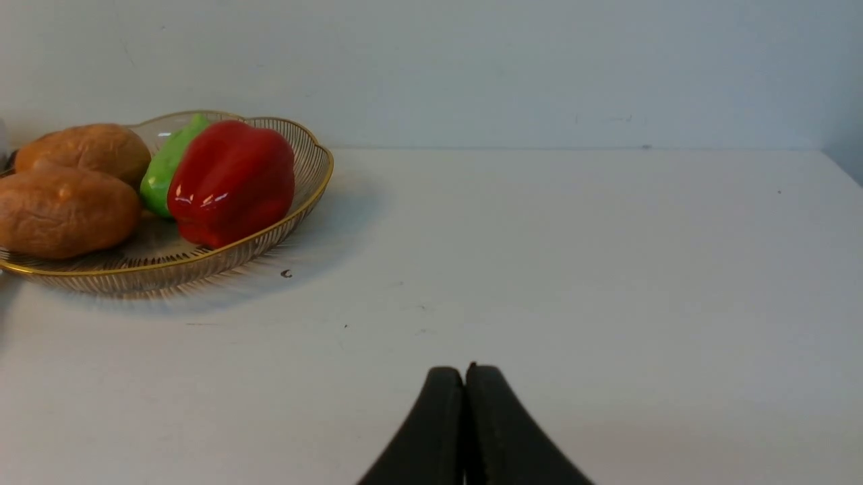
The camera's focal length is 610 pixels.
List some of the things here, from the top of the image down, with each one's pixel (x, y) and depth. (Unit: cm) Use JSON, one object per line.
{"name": "brown potato", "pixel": [115, 150], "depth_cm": 45.7}
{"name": "red bell pepper", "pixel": [234, 180], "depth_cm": 39.4}
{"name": "green bell pepper", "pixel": [155, 184], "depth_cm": 44.0}
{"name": "brown potato", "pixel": [54, 212], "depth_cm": 39.0}
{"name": "gold wire basket", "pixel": [156, 257], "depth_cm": 42.3}

